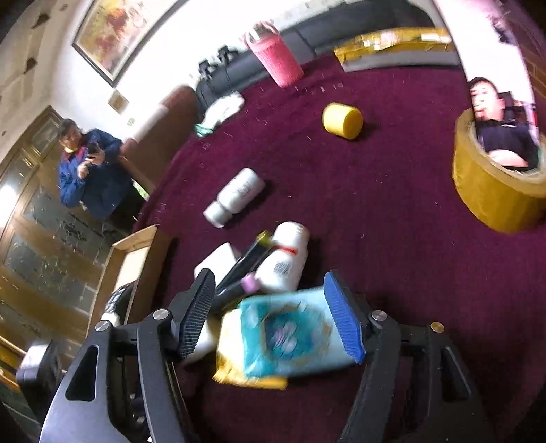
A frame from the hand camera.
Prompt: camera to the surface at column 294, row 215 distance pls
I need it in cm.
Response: 22.0

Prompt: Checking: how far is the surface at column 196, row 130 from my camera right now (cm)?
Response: 56.1

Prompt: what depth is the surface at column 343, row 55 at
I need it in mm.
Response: 306

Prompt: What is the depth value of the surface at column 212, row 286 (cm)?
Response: 11.1

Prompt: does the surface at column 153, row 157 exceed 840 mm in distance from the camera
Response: Yes.

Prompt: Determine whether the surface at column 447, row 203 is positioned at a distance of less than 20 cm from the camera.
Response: Yes.

